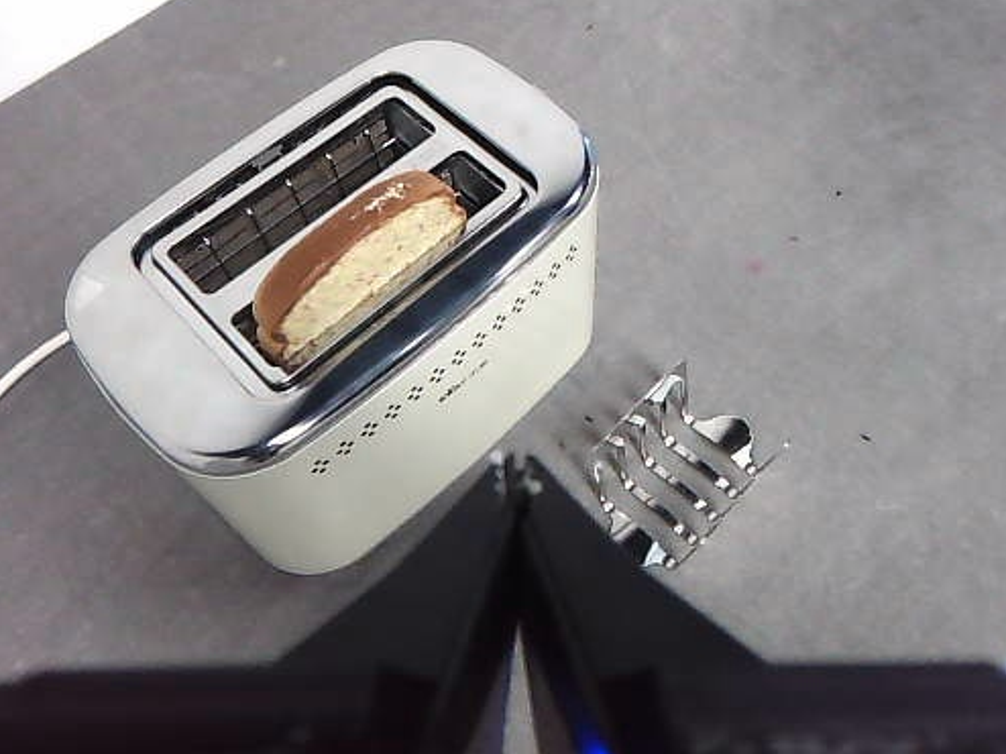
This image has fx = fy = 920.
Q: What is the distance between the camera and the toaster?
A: 41.0 cm
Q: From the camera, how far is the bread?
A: 41.8 cm
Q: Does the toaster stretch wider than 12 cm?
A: yes
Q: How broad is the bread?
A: 4.4 cm
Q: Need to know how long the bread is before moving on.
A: 11.0 cm
